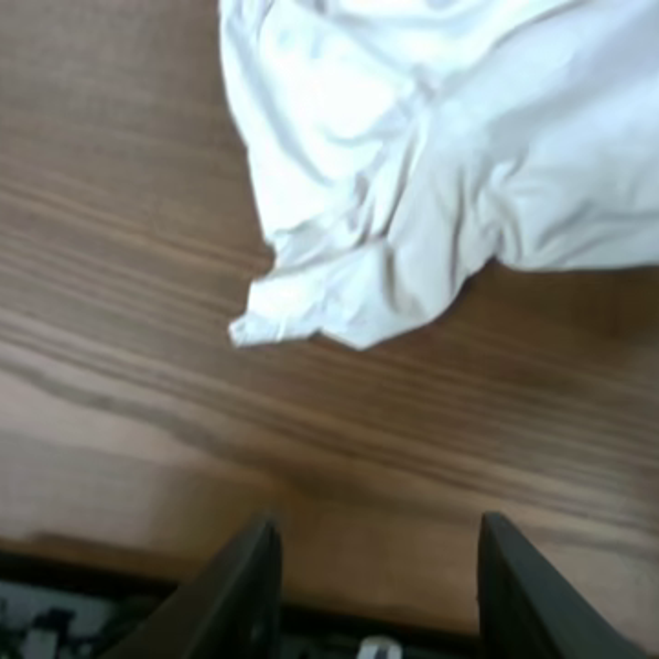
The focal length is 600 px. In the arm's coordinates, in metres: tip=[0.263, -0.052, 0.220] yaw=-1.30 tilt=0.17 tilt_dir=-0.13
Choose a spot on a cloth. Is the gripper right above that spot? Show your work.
Cloth: at (535, 134)
Going straight down, the gripper lands at: (354, 266)
Offset right in the image ≈ 0.092 m
Offset up in the image ≈ 0.068 m
Image right, in the arm's axes = (cos(yaw), sin(yaw)) = (cos(-1.30), sin(-1.30)) = (0.267, -0.964)
Image up, in the arm's axes = (-sin(yaw), cos(yaw)) = (0.964, 0.267)
Move = offset right × image right + offset up × image up = 0.092 × (0.267, -0.964) + 0.068 × (0.964, 0.267) = (0.090, -0.071) m
Goal = tip + move = (0.263, -0.052) + (0.090, -0.071) = (0.353, -0.123) m
Length of the move = √(0.090² + (-0.071)²) = 0.115 m
Lined up (within 0.02 m)? 0.115 ≥ 0.02, so no
